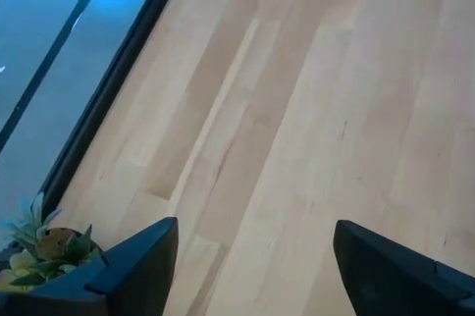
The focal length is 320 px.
how far left-right is the potted plant relative to the hand
Measure in metres.
Left: 0.175 m

End effector frame, image vertical: up or down toward the potted plant?
Down

Teleop check — nudging the hand 0.1 m forward, would it still be short of the potted plant? True or false?
True

